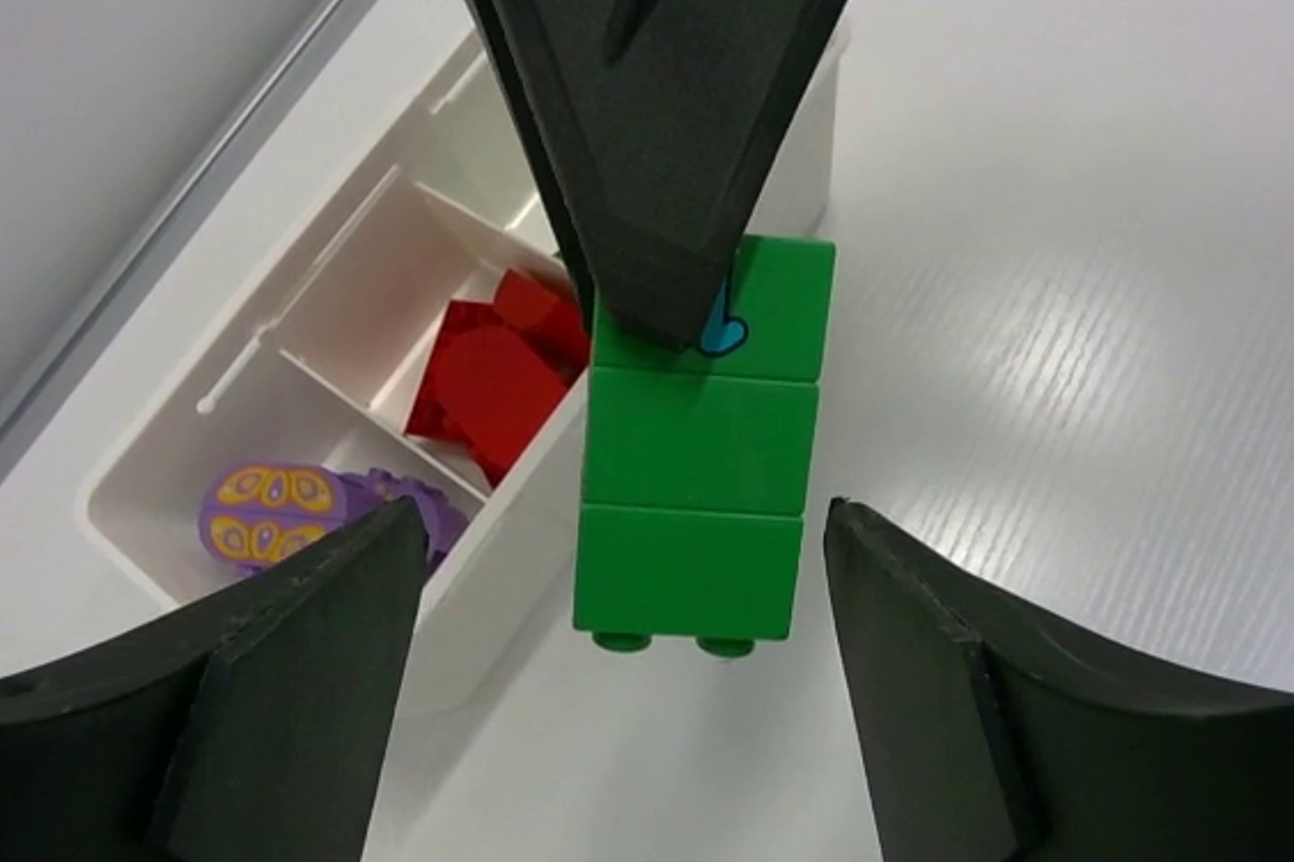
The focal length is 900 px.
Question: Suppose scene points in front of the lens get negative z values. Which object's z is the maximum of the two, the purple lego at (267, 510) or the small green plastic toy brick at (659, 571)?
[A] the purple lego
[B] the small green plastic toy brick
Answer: B

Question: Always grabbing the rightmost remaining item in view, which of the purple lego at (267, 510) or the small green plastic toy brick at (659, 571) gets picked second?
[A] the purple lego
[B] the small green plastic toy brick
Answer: A

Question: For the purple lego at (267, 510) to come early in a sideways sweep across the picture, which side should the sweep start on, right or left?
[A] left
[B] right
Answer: A

